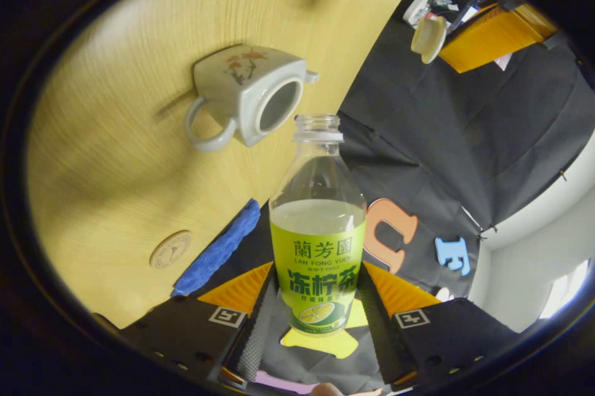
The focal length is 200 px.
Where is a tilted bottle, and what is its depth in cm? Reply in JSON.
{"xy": [318, 241], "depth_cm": 9.4}
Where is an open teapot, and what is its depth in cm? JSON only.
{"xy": [251, 95], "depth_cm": 9.9}
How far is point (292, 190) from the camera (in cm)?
10.5
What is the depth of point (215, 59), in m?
0.10
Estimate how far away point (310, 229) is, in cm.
9.5
